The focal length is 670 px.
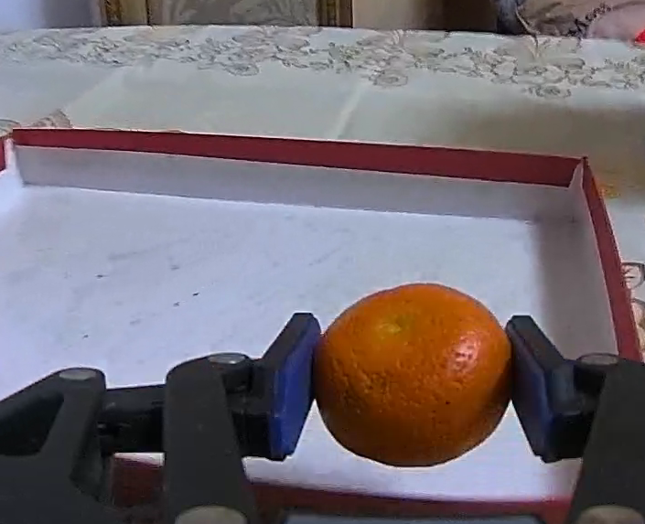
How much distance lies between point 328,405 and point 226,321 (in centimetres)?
15.2

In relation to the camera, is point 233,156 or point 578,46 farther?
point 578,46

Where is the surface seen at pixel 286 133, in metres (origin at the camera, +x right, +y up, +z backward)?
(-0.023, 0.081, -0.425)

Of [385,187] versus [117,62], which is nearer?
[385,187]

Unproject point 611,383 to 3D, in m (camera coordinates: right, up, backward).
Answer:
(0.040, -0.018, -0.088)

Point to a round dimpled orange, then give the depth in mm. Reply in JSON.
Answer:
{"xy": [414, 375], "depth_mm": 119}

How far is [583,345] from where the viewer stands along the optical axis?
241 mm

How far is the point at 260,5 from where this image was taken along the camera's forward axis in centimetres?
101.4

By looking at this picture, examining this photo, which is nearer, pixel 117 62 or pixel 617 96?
pixel 617 96

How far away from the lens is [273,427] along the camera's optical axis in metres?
0.100

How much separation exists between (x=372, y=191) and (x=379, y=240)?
0.093ft

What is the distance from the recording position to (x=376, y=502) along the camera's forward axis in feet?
0.537

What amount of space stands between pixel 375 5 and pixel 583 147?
33.47 inches

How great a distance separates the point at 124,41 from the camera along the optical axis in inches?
24.50

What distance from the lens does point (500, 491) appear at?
195 mm

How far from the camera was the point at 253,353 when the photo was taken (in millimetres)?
256

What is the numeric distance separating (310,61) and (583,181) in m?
0.306

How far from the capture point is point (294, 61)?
0.540m
